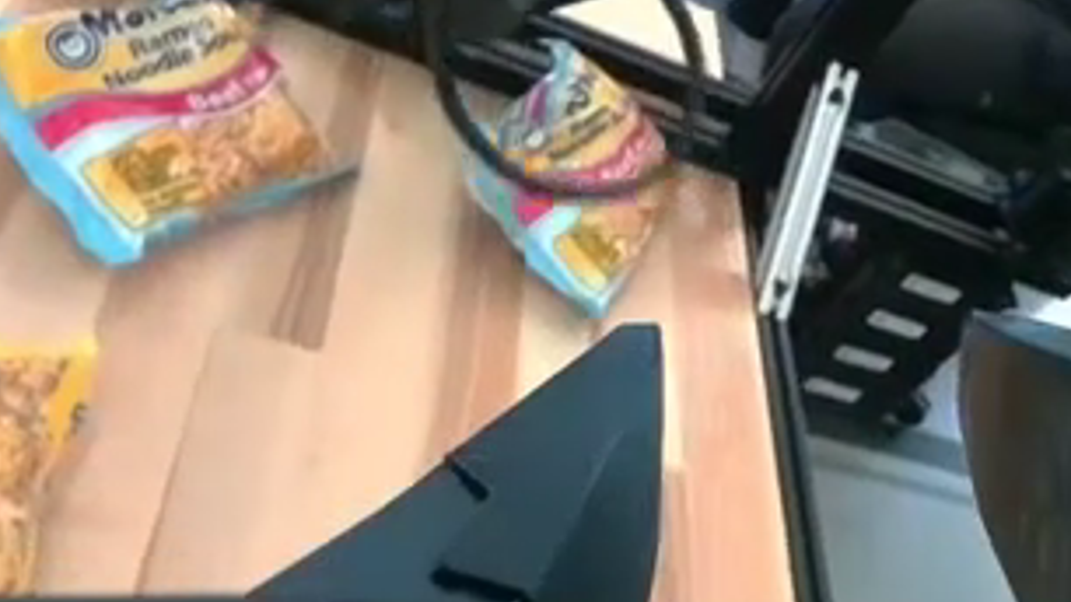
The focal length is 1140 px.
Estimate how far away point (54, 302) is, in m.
0.441
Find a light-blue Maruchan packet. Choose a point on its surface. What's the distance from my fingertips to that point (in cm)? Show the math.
Where the fingertips would meet: at (809, 375), depth: about 11.0 cm
Light-blue Maruchan packet: at (152, 127), depth: about 46.6 cm
Ahead = object depth - fingertip depth = 46.6 - 11.0 = 35.6 cm
Right of the fingertips: about -23.8 cm
Down from the fingertips: about -3.9 cm
Total distance = sqrt(ahead^2 + right^2 + down^2) = sqrt(35.6^2 + (-23.8)^2 + (-3.9)^2) = 43.0 cm
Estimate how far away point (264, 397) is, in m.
0.459
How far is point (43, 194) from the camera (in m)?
0.472
